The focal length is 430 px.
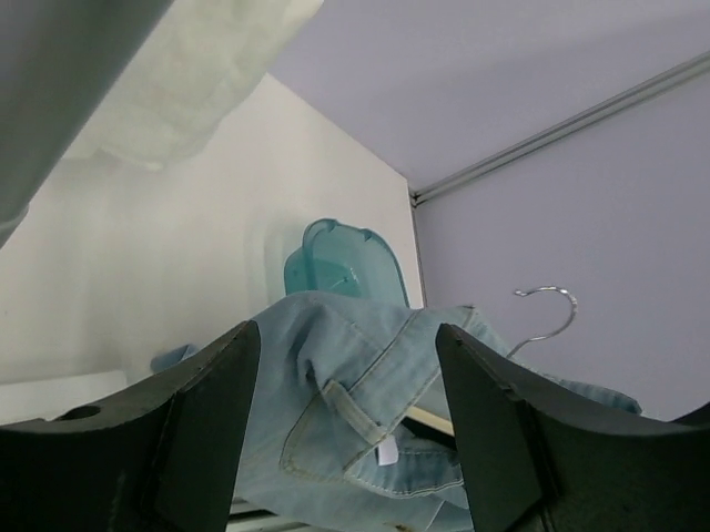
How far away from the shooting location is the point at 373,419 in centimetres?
29.9

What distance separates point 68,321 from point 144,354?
0.08 meters

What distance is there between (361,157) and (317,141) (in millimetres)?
151

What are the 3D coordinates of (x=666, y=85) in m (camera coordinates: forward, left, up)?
(0.870, -0.630, 0.375)

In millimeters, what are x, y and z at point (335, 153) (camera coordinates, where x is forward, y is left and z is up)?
(923, 45, 249)

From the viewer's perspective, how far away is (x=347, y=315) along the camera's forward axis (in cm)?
31.6

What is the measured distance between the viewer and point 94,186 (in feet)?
1.62

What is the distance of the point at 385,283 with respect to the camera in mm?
818

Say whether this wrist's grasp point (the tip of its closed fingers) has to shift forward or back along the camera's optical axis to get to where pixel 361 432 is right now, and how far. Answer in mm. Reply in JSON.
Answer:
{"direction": "forward", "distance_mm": 152}

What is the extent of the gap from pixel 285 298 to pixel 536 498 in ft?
0.89

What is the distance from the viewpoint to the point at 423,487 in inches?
14.24

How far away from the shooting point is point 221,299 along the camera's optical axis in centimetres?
58.2

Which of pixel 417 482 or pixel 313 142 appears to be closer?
pixel 417 482

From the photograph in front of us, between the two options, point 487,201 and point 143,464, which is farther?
point 487,201

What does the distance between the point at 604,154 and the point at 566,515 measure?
3.399 feet

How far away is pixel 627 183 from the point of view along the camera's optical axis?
88.1 cm

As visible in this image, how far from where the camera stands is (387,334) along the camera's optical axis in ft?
1.03

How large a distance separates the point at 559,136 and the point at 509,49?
281 millimetres

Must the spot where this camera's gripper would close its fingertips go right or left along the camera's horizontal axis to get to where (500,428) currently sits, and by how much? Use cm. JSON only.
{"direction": "right", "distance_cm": 3.1}

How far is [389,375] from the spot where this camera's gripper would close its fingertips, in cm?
16.8

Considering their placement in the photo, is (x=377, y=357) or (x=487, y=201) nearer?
(x=377, y=357)

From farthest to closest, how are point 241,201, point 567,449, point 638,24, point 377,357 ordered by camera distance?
point 638,24 > point 241,201 > point 377,357 > point 567,449

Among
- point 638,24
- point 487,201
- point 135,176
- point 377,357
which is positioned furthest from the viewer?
point 487,201

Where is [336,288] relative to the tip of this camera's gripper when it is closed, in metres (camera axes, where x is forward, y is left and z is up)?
(0.630, 0.034, -0.014)

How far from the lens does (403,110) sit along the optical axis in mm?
943

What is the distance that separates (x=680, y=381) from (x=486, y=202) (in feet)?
1.81

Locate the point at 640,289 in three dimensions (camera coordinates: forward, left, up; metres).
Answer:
(0.816, -0.542, -0.038)
